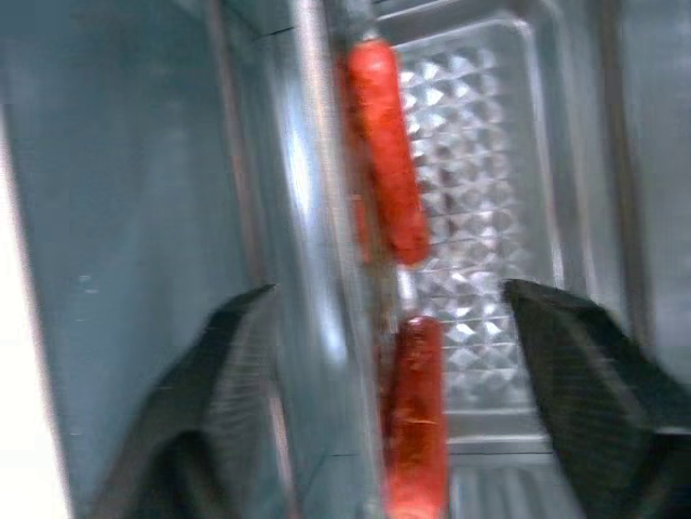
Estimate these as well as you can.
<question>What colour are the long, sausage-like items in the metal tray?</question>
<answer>They are a bright orange-red.</answer>
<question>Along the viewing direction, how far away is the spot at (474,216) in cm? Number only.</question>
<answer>27</answer>
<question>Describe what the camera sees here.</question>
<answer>The view looks down on shiny metal trays or containers, one of which has a raised, dimpled pattern on its bottom. Long, sausage-like orange-red items rest along one side of the patterned tray. Two dark, blurry gripper fingers reach in from the lower part of the view.</answer>
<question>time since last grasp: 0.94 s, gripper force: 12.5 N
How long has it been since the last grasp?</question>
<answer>It has been 0.94 s since the last grasp.</answer>
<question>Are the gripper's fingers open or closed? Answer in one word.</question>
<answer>Open</answer>
